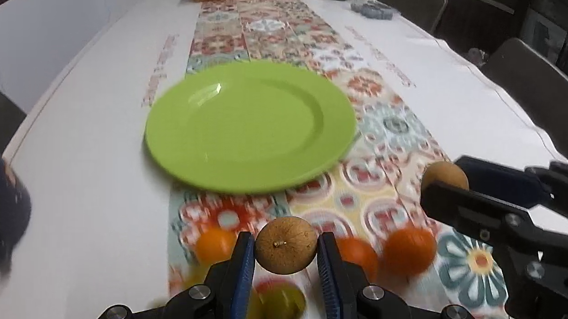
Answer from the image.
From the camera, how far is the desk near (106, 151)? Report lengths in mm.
264 millimeters
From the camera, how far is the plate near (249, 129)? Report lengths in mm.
288 millimeters
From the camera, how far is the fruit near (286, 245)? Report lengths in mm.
110 millimeters
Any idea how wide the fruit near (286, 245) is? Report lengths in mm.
25 millimeters
